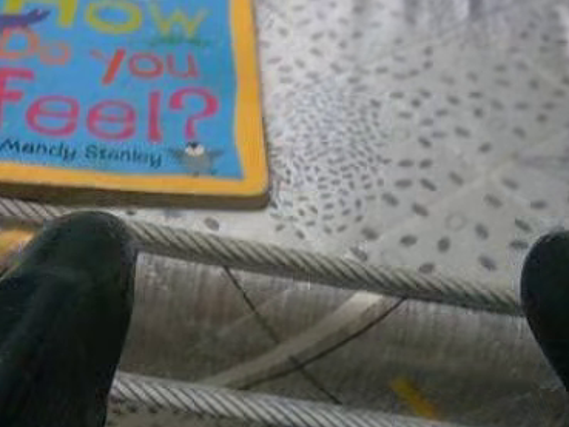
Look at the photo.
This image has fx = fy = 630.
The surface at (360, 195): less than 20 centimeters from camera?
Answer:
No
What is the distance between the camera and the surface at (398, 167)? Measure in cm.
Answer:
~31.5 centimeters
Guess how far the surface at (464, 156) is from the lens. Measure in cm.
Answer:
~32.6 centimeters
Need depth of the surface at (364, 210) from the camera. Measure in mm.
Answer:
~294 millimeters
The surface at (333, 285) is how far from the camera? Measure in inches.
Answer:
~10.5 inches
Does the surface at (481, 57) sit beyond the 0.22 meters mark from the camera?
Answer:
Yes
